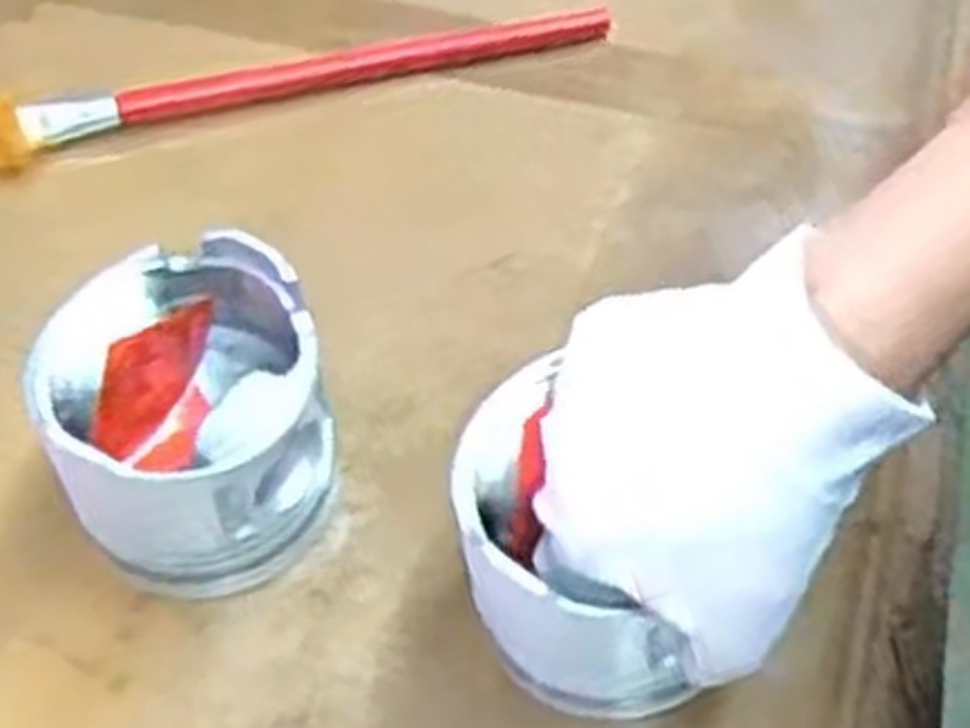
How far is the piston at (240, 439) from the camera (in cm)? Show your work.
Endpoints: (214, 231), (212, 597)
Physical span ≈ 12.5 cm
Span in the image = √((214 − 212)² + (597 − 231)²) = 366 px
Focal length ≈ 1520 px
Depth = focal length × physical span ÷ span in the image = 1520 × 12.5 ÷ 366 = 51.9 cm
